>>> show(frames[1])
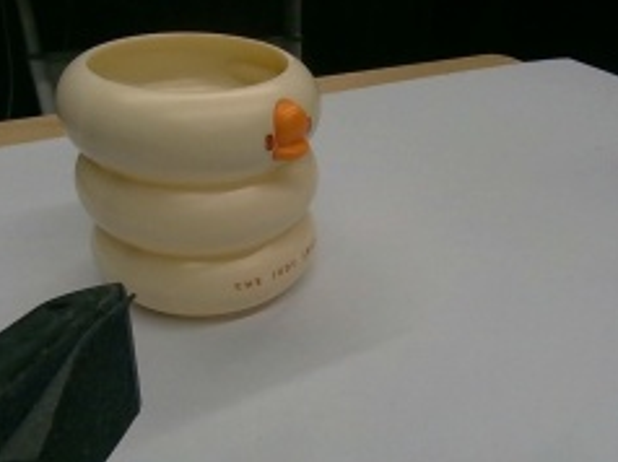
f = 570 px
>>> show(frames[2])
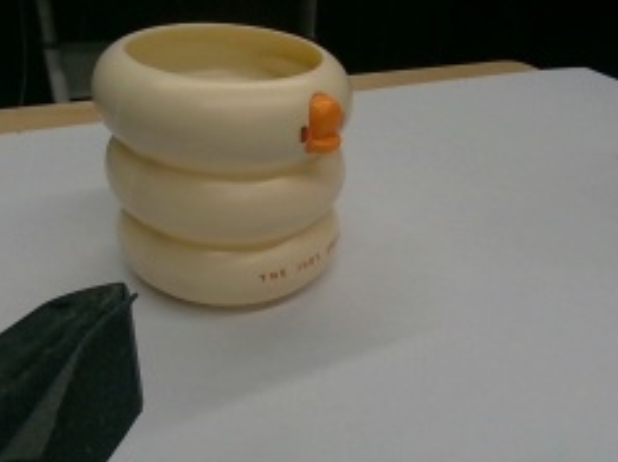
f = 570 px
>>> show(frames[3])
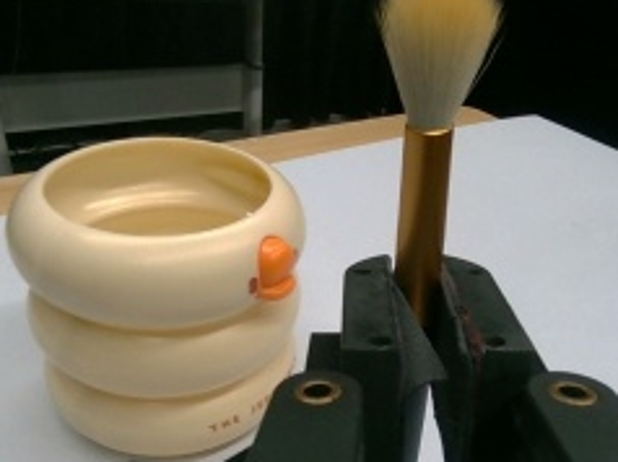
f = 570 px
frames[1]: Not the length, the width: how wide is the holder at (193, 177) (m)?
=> 0.096 m
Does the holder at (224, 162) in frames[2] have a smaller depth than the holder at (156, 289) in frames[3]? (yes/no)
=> No
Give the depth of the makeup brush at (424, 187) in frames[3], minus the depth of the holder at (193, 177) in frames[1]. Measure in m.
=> -0.114 m
